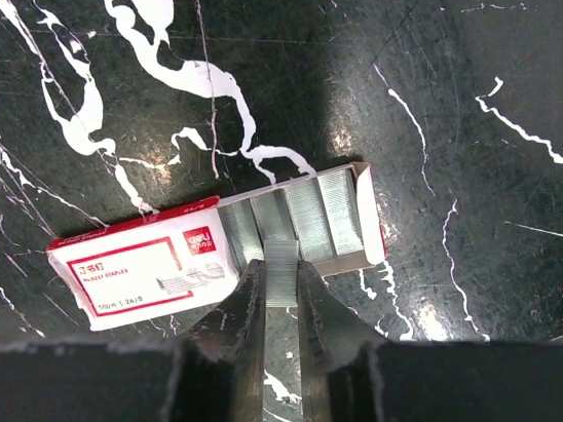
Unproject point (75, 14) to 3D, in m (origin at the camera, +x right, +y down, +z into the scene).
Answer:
(-0.067, -0.064, 0.133)

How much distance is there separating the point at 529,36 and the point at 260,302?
126mm

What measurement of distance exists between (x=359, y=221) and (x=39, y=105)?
4.85 inches

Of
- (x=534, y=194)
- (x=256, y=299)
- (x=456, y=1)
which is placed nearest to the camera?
(x=256, y=299)

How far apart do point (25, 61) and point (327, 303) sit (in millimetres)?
128

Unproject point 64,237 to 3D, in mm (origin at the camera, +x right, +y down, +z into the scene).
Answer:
(-87, 11, 161)

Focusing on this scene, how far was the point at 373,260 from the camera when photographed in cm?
15.0

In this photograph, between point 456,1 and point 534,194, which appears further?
point 534,194

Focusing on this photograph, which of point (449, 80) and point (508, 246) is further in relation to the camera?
point (508, 246)

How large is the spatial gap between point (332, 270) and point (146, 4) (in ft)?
0.376

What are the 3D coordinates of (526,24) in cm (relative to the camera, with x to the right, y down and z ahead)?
(8.2, -6.3, 13.3)

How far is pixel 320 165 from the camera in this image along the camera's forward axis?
15.1cm

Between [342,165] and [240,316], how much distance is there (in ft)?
0.251

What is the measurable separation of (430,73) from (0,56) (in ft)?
0.480

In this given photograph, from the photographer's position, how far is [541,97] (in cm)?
14.2

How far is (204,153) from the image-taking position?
0.489ft

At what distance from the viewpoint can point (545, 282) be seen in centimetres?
16.9

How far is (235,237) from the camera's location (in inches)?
6.28

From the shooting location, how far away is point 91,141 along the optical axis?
14.8 centimetres

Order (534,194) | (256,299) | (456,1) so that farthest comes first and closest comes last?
1. (534,194)
2. (456,1)
3. (256,299)

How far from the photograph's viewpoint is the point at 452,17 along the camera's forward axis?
133 millimetres

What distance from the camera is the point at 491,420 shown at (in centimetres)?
3.0

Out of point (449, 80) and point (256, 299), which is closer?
point (256, 299)
